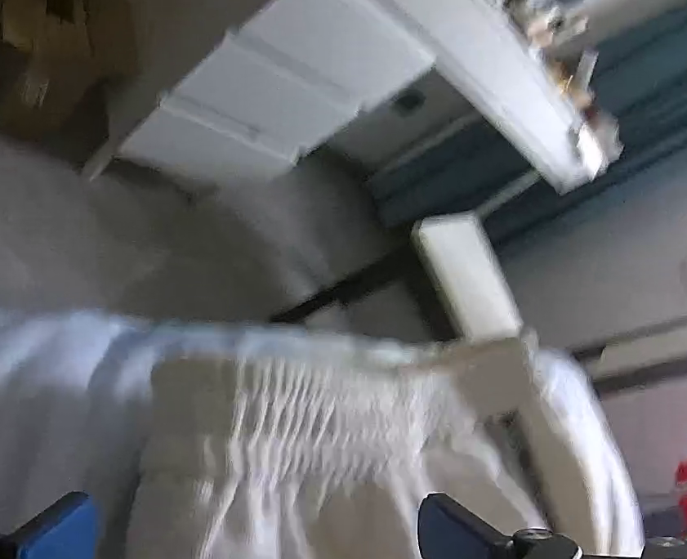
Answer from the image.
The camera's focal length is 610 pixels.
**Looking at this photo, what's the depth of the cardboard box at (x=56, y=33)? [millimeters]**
about 1031 millimeters

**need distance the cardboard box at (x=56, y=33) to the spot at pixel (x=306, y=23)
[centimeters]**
about 48.4 centimeters

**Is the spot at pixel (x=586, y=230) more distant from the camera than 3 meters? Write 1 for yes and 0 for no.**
0

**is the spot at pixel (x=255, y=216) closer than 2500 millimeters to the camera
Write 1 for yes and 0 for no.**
1

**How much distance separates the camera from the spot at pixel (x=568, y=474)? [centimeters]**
about 43.5 centimeters

